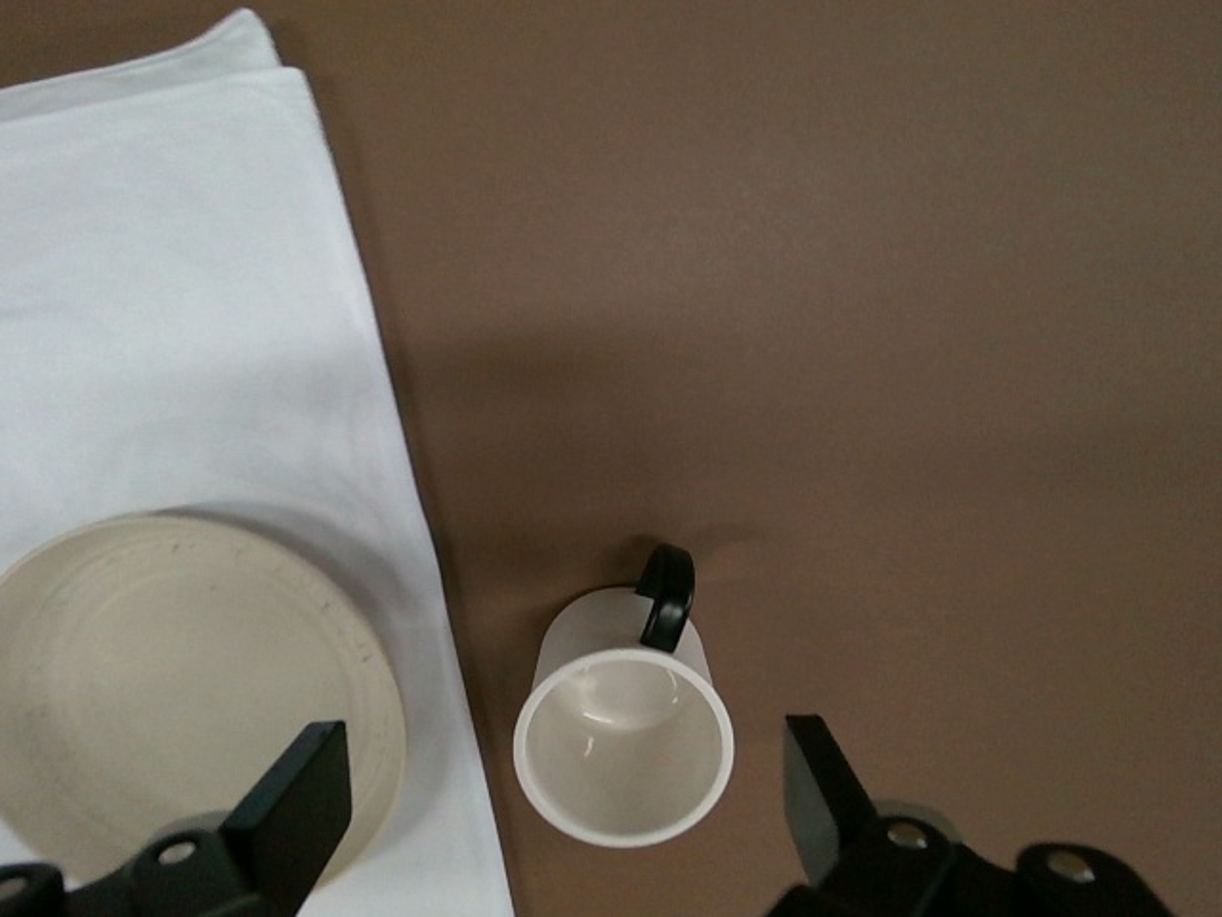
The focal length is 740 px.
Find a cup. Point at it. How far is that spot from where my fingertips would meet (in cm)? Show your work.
Where the fingertips would meet: pixel (566, 730), depth ≈ 16.4 cm
Cup: pixel (621, 736), depth ≈ 40.1 cm
Forward = object depth − fingertip depth = 40.1 − 16.4 = 23.7 cm
Right of the fingertips ≈ 1.4 cm
Down from the fingertips ≈ 8.9 cm
Distance = √(forward² + right² + down²) = √(23.7² + 1.4² + 8.9²) = 25.4 cm
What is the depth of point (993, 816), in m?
0.417
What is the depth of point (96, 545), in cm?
36.8
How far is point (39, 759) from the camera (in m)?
0.391
